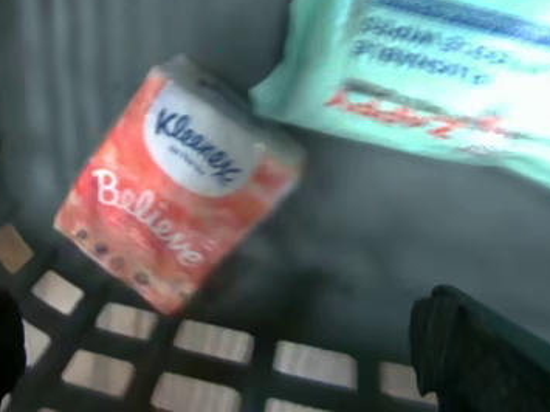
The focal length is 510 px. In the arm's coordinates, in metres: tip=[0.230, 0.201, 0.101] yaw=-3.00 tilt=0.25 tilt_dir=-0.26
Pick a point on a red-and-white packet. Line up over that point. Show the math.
Red-and-white packet: pixel (189, 172)
Spot straight below the gripper: (270, 174)
Error right in the picture ≈ -0.026 m
Error up in the picture ≈ -0.002 m
Picture right, in the arm's axes = (cos(yaw), sin(yaw)) = (cos(-3.00), sin(-3.00)) = (-0.990, -0.141)
Picture up, in the arm's axes = (-sin(yaw), cos(yaw)) = (0.141, -0.990)
Move = error right × picture right + error up × picture up = -0.026 × (-0.990, -0.141) + (-0.002) × (0.141, -0.990) = (0.025, 0.006) m
Goal = tip + move = (0.230, 0.201) + (0.025, 0.006) = (0.255, 0.207) m
Distance to move = √(0.025² + 0.006²) = 0.026 m
Lined up before the move (within 0.02 m)? 0.026 ≥ 0.02, so no
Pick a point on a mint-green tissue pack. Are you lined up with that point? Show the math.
Mint-green tissue pack: pixel (504, 45)
Spot straight below the gripper: (270, 174)
Error right in the picture ≈ 0.059 m
Error up in the picture ≈ 0.041 m
Picture right, in the arm's axes = (cos(yaw), sin(yaw)) = (cos(-3.00), sin(-3.00)) = (-0.990, -0.141)
Picture up, in the arm's axes = (-sin(yaw), cos(yaw)) = (0.141, -0.990)
Move = error right × picture right + error up × picture up = 0.059 × (-0.990, -0.141) + 0.041 × (0.141, -0.990) = (-0.053, -0.049) m
Goal = tip + move = (0.230, 0.201) + (-0.053, -0.049) = (0.177, 0.152) m
Distance to move = √((-0.053)² + (-0.049)²) = 0.072 m
Lined up (within 0.02 m)? 0.072 ≥ 0.02, so no
